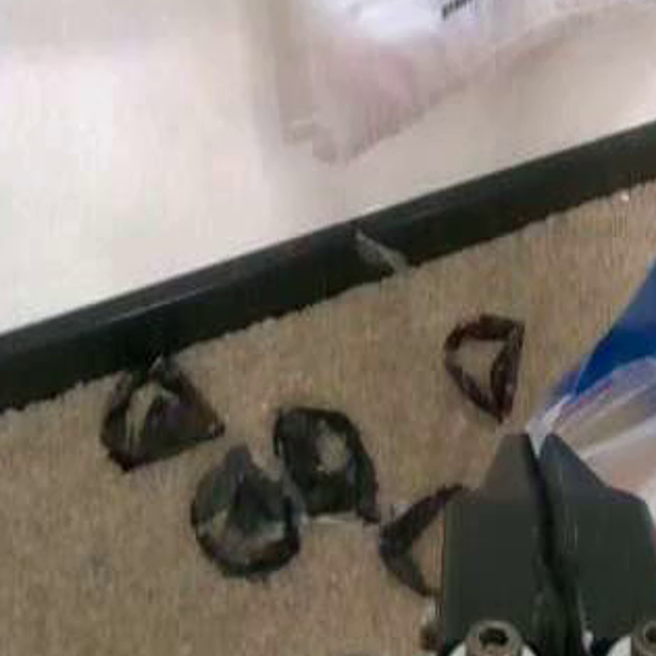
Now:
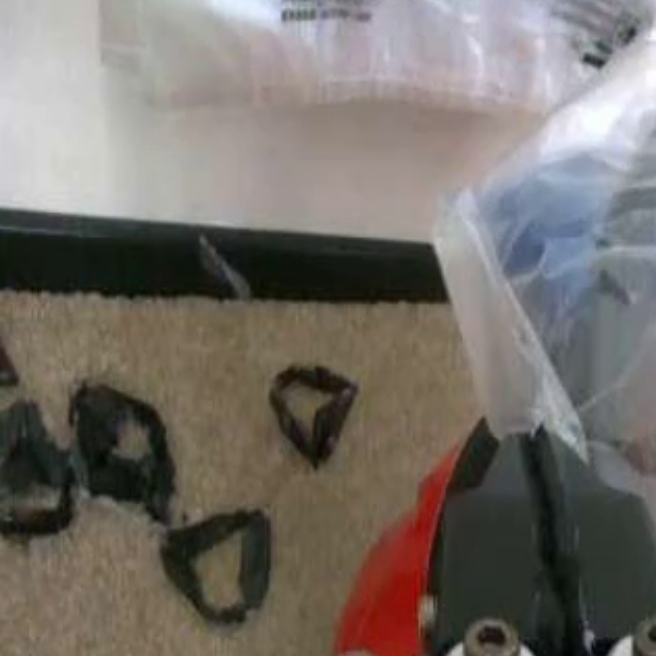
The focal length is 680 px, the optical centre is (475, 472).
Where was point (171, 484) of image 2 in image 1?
[374, 482]
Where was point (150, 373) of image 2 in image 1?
[332, 378]
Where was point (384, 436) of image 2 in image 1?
[558, 365]
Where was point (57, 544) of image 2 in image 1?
[290, 571]
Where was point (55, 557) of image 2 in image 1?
[291, 583]
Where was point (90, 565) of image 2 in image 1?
[322, 582]
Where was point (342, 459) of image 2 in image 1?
[524, 403]
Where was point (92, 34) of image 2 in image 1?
[241, 87]
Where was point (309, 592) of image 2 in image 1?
hidden
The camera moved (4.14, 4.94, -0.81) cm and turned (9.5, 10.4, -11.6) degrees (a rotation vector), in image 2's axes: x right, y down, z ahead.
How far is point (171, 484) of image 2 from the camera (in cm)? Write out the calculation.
In image 1: (374, 482)
Lens distortion: small
With the camera's turn undone = (374, 482) rotated by (-9.5, -10.4, 11.6) degrees = (229, 564)
Shift in y = 564 - 484 = 80 px
Pixels from centre = 564 - 472 = 92 px
Depth = (focal length × move down - pixels from centre × move ahead) / shift = (680 × 4.94 - 92 × (-0.81)) / 80 = (3359.2 - (-74.52)) / 80 = 3433.72 / 80 = 42.9 cm
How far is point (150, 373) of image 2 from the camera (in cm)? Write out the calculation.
In image 1: (332, 378)
Lens distortion: small, but non-square pixels can throw off triangulation
Depth by eye ≈ 44.5 cm
